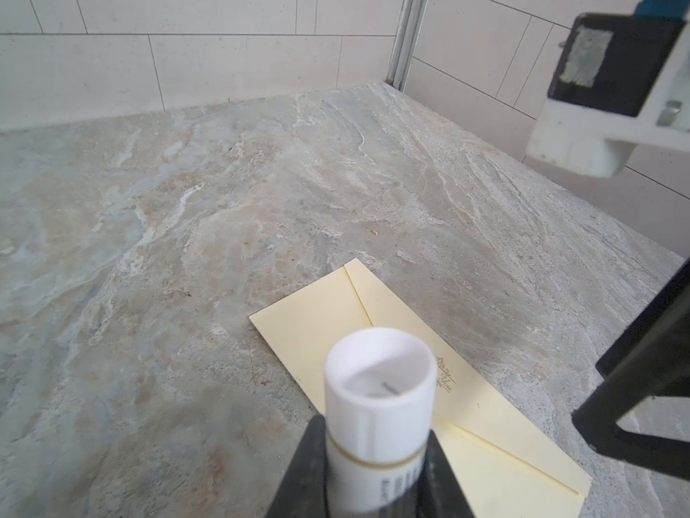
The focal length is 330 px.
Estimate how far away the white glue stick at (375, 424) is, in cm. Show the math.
Physical size: about 2.2 cm
Opposite edges: (326, 424), (430, 424)
Size in the image = 430 - 326 = 104 px
Depth = focal length * physical size / size in the image = 330 * 2.2 / 104 = 7.0 cm
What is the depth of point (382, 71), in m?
0.695
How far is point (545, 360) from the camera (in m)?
0.271
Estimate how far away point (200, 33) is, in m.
0.434
